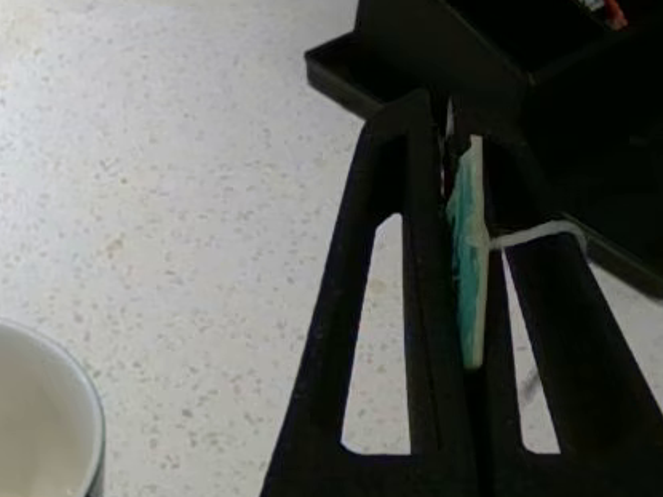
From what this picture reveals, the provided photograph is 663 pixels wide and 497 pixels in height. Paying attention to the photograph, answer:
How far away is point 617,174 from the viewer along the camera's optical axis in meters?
0.56

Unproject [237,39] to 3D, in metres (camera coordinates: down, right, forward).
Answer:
(-0.126, -0.057, 0.623)

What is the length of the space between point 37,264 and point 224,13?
24.3 cm

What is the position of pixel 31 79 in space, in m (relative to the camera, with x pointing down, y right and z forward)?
(-0.092, -0.164, 0.566)

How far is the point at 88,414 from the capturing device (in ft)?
0.97

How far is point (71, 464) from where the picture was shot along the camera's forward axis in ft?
1.00

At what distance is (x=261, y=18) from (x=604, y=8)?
0.690 feet

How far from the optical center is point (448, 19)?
1.732 feet

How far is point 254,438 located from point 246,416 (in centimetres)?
1.1

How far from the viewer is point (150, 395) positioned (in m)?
0.42

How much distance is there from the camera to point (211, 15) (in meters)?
0.64

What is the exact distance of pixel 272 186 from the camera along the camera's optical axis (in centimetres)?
52.5

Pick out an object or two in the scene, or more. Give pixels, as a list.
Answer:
- small pale green tag (465,251)
- white string (531,235)

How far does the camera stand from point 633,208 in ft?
1.76
